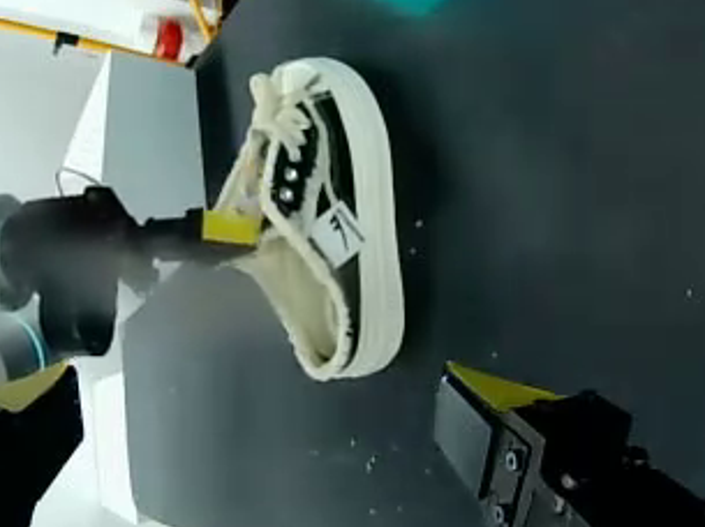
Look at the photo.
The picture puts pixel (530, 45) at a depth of 27 cm.
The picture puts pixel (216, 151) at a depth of 60 cm.
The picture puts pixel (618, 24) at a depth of 22 cm.
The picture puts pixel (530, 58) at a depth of 27 cm.
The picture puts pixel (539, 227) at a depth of 27 cm.
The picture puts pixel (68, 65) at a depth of 169 cm.
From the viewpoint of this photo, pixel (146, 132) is 58 cm away.
